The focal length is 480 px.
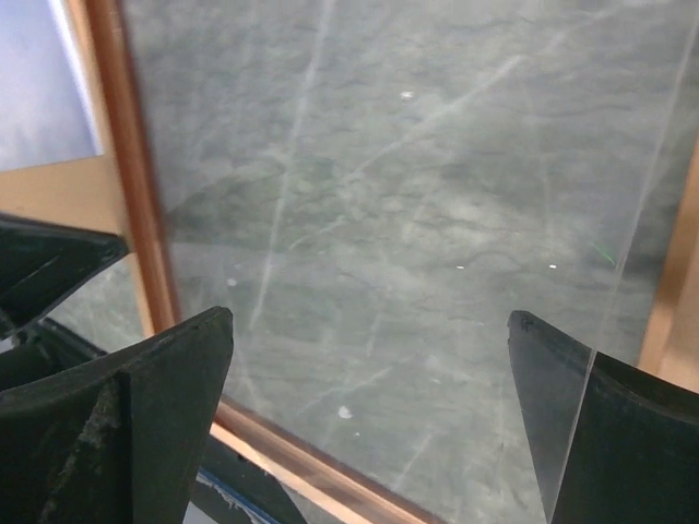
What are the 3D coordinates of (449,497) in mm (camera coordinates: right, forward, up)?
(53, 247, -125)

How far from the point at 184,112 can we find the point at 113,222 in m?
0.131

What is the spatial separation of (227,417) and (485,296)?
9.20 inches

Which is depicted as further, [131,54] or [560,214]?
[131,54]

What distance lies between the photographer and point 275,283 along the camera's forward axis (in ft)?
0.910

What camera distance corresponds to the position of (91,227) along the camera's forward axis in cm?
39.1

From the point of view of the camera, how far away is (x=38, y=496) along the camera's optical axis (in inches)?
2.83

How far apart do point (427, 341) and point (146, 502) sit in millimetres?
144

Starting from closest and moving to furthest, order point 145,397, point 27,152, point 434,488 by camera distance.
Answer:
point 145,397 < point 434,488 < point 27,152

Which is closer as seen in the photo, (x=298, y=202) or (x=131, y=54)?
(x=298, y=202)

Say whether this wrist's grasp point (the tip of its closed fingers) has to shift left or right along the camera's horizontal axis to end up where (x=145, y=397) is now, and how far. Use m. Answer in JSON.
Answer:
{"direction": "left", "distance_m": 0.048}

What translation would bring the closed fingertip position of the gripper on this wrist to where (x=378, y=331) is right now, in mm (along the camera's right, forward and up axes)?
(9, 90, -17)

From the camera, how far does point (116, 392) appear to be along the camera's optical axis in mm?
90

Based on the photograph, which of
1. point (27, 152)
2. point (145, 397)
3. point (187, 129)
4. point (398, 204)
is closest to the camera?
point (145, 397)

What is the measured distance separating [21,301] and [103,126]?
0.374 feet

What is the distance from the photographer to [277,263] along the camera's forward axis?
0.270 m

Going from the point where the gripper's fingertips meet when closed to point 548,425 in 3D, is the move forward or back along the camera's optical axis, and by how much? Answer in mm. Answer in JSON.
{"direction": "back", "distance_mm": 40}

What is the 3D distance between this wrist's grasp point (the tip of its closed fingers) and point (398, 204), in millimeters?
73

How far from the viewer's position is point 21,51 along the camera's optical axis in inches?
14.18

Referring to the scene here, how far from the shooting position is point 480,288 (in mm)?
195

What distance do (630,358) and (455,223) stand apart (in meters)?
0.082

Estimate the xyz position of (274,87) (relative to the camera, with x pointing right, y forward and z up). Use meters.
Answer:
(-0.035, 0.228, 0.083)

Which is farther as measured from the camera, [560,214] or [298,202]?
[298,202]

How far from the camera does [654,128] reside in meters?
0.137

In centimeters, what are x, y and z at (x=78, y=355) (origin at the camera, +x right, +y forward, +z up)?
(-27.9, 51.0, -9.7)

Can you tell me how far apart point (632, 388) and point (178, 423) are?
9.8cm

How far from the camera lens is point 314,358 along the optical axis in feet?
0.915
